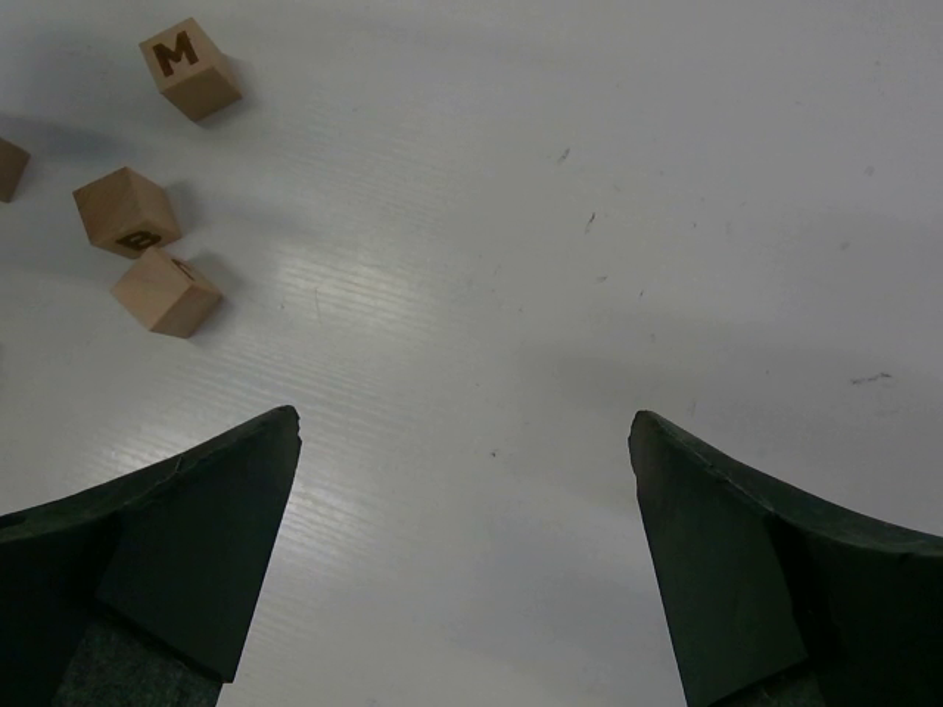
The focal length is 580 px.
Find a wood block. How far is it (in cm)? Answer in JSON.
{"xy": [192, 72], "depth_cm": 27.4}
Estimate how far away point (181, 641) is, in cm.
9.4
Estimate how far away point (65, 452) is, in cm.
29.1
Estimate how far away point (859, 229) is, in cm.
27.2
